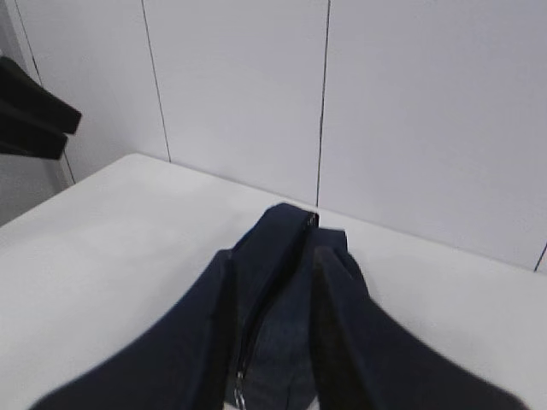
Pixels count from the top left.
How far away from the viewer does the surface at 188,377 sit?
roughly 63 mm
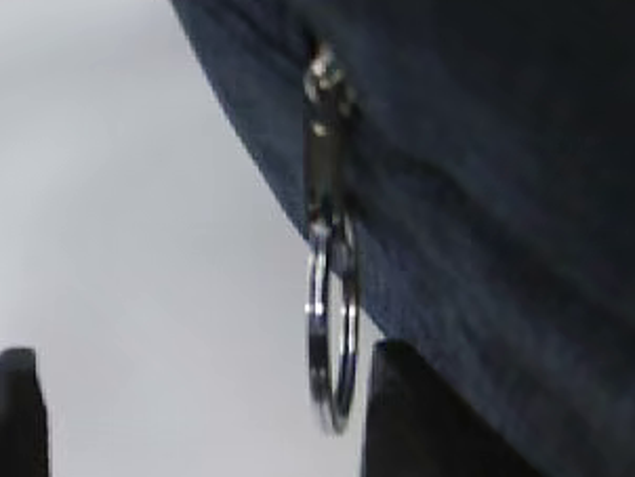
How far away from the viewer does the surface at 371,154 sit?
roughly 117 mm
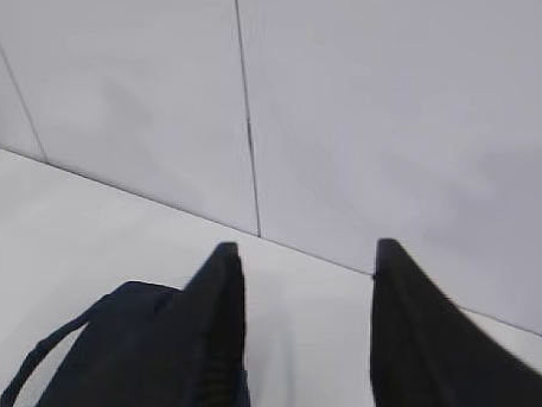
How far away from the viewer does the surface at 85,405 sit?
roughly 70 mm
